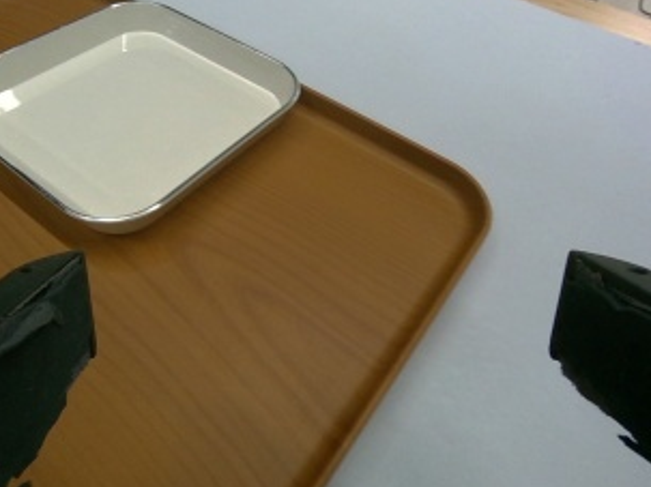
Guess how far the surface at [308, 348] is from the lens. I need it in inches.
Roughly 7.5 in.

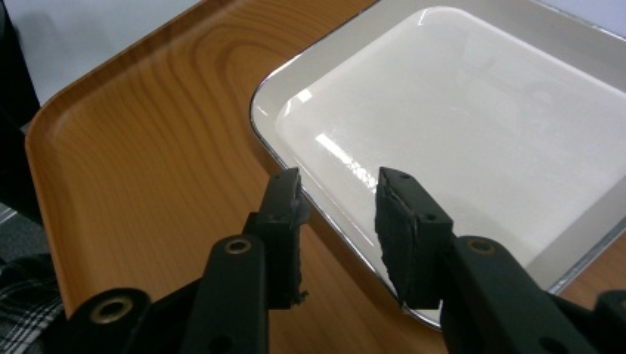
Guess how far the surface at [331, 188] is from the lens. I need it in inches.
Roughly 6.1 in.

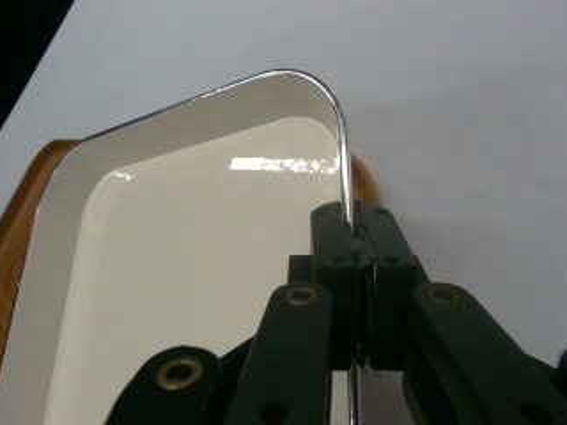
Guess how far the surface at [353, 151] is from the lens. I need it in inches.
Roughly 7.6 in.

